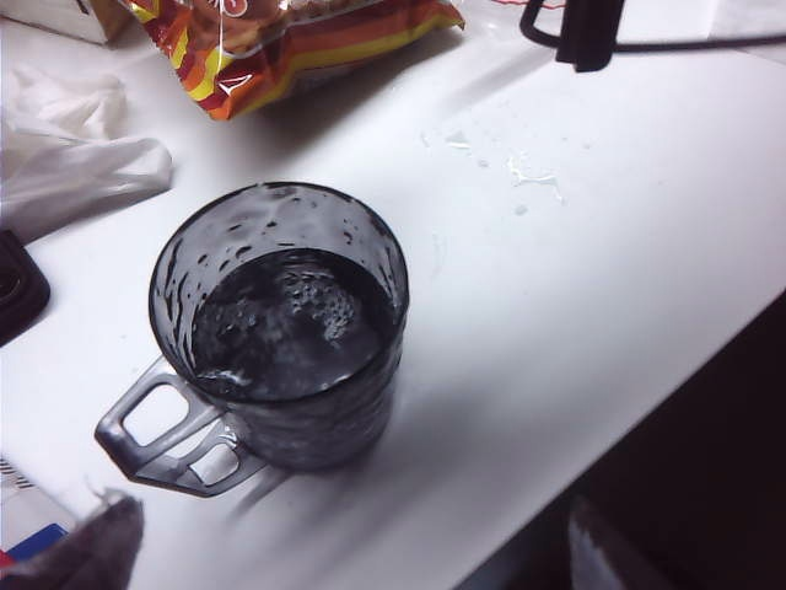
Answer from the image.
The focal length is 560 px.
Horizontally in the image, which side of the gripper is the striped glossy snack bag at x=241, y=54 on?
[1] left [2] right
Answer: [1]
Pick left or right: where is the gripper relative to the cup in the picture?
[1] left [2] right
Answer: [2]
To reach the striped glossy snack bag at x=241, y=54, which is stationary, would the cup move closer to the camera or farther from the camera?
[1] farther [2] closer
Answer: [1]
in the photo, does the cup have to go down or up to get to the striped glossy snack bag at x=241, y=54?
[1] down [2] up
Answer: [2]
